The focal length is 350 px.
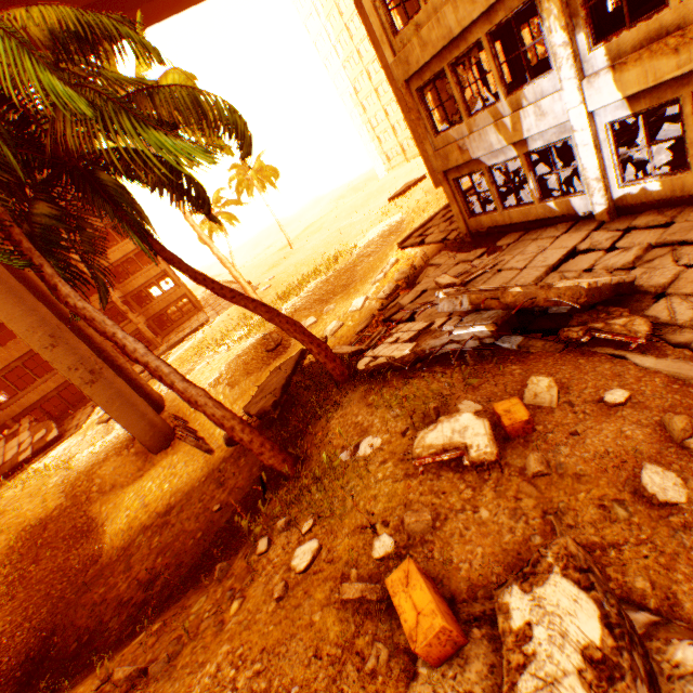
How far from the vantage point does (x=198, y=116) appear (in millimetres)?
8141

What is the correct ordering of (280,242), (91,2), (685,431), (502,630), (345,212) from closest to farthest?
1. (502,630)
2. (685,431)
3. (91,2)
4. (345,212)
5. (280,242)

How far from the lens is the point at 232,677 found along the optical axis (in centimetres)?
367

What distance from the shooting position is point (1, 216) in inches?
248

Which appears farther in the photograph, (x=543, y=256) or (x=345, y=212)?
(x=345, y=212)

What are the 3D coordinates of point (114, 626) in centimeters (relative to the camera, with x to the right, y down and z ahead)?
(-543, 654, 810)

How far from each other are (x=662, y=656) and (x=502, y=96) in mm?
11237

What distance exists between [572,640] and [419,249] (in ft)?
51.0

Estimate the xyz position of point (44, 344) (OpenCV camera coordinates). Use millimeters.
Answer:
(-12110, -65, 13914)

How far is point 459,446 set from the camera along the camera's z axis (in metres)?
4.79

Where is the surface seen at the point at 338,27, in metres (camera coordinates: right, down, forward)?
(-1.27, -49.98, 54.31)

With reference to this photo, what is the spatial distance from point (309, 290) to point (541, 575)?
19.9 meters

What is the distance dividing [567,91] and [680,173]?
3008 mm

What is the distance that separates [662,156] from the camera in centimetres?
959

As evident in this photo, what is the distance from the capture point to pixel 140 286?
35219 millimetres

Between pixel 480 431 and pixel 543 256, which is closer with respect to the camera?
pixel 480 431

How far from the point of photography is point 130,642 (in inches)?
235

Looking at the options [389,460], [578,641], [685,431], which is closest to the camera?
[578,641]

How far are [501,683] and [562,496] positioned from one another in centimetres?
193

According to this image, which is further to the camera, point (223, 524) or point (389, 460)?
point (223, 524)

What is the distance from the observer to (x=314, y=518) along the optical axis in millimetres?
5215

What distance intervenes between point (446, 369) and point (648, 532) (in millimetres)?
4018

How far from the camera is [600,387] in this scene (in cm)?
488
